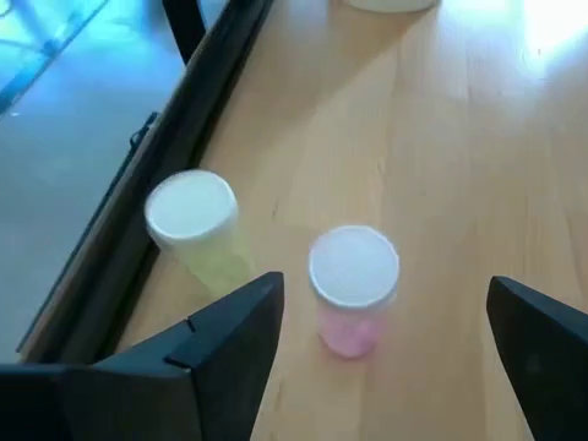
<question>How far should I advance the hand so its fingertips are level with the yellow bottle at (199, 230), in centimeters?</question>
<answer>Approximately 1.8 cm.</answer>
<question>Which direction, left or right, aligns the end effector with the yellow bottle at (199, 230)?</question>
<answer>Left, that's it.</answer>
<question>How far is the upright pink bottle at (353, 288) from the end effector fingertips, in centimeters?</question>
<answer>The fingertips are 1.0 cm from the upright pink bottle at (353, 288).</answer>
